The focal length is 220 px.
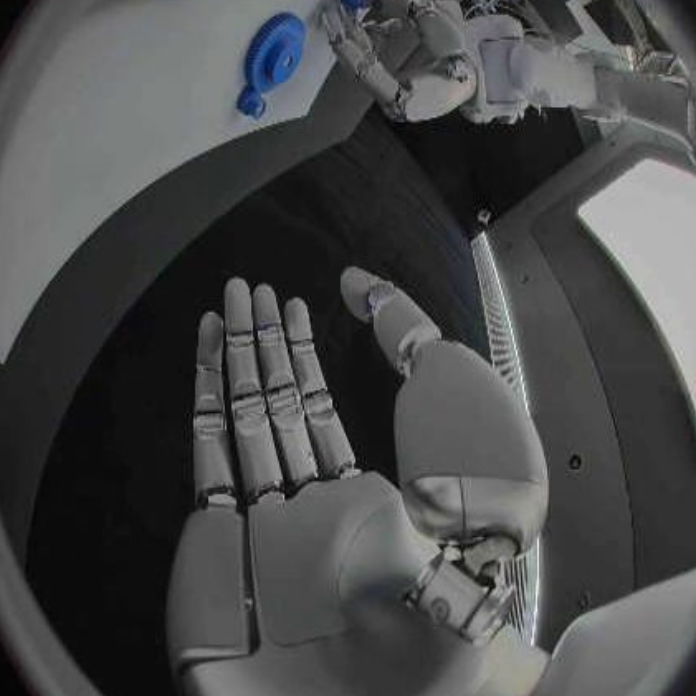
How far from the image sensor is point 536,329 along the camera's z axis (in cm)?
153.4

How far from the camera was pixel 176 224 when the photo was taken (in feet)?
0.588

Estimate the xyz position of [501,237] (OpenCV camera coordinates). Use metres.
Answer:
(1.963, -1.149, 2.299)

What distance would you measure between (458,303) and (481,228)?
1782 millimetres

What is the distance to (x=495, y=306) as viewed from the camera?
1.993m

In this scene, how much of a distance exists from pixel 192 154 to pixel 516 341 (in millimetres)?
2262

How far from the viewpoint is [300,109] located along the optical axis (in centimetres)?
23.7

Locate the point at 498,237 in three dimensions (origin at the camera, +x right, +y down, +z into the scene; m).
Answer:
(1.945, -1.163, 2.345)

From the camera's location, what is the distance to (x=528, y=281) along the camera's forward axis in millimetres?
1765

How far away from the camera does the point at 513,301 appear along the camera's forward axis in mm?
1848

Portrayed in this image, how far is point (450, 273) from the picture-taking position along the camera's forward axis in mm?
1667

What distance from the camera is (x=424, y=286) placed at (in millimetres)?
1246

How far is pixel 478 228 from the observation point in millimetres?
2633

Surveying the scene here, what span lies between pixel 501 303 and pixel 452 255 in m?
0.701

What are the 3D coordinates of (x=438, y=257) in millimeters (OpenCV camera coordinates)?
(705, -572, 1589)
